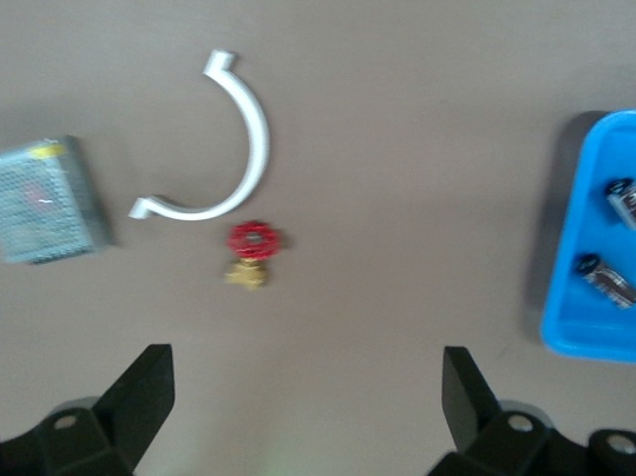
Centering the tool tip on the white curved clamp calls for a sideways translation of 4.0 inches to the left.
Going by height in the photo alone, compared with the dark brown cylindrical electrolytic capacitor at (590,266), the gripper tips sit lower.
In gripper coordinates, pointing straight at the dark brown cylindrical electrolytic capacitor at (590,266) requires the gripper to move down.
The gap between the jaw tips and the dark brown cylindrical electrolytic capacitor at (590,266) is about 16.1 inches.
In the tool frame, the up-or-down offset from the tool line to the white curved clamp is 6.2 inches up.
